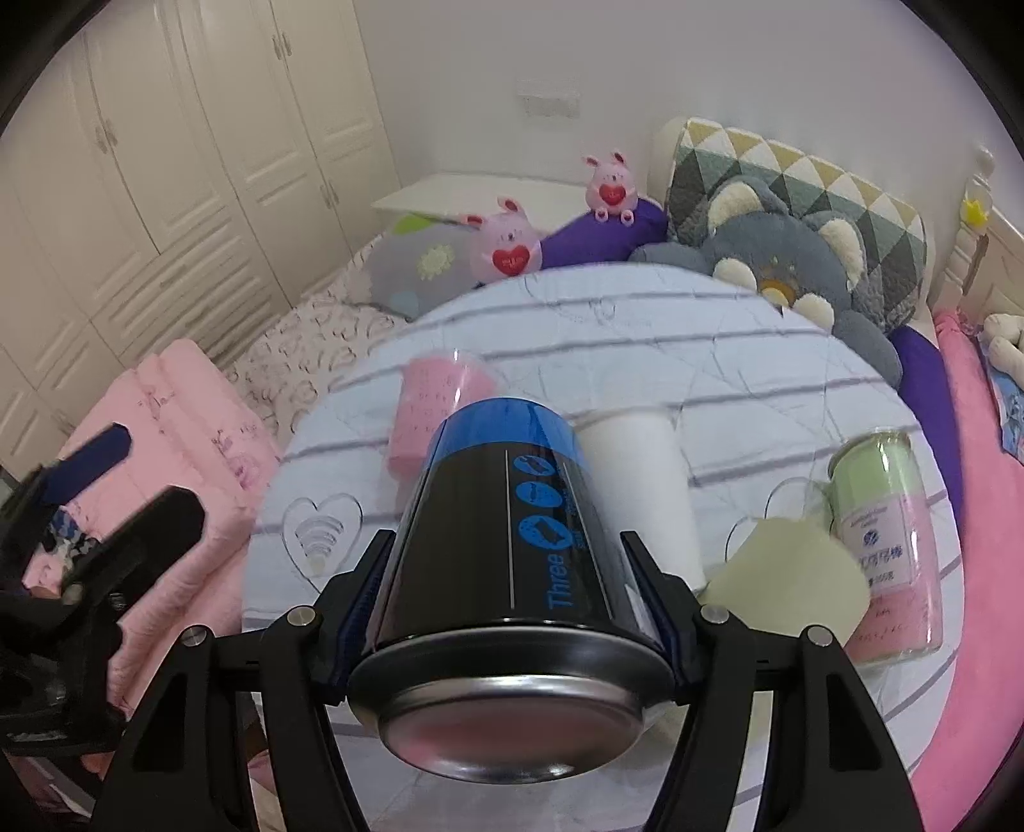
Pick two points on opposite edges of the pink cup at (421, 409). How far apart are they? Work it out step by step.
Real size ≈ 6.8 cm
Edges: (389, 443), (473, 356)
Apparent size = √((473 − 389)² + (443 − 356)²) = 121 px
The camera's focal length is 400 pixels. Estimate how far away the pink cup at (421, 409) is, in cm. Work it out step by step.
Depth = focal length × real size / apparent size = 400 × 6.8 / 121 = 22.5 cm
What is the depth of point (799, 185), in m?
0.545
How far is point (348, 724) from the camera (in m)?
0.156
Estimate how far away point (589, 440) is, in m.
0.173
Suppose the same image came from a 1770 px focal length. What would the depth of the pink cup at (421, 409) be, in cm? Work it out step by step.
Depth = focal length × real size / apparent size = 1770 × 6.8 / 121 = 99.5 cm
